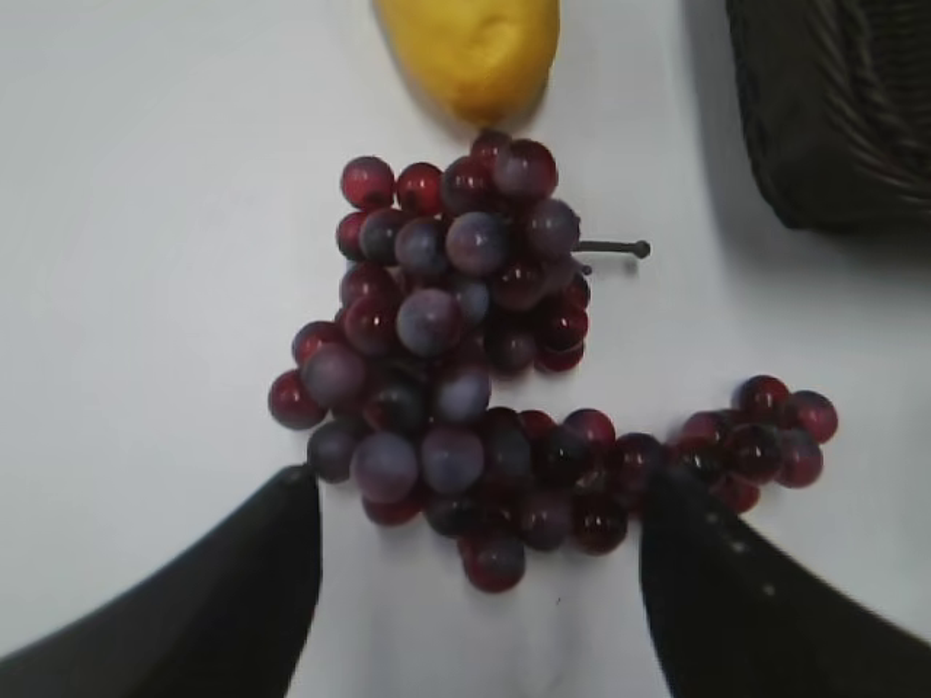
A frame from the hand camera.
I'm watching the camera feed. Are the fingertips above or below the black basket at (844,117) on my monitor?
In the 2D image, the fingertips are below the black basket at (844,117).

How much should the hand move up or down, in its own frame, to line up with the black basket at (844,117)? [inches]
Go 2.3 in up.

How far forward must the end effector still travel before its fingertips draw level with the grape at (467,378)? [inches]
The grape at (467,378): 2.9 in.

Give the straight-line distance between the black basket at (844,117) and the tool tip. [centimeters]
The black basket at (844,117) is 14.5 cm away.

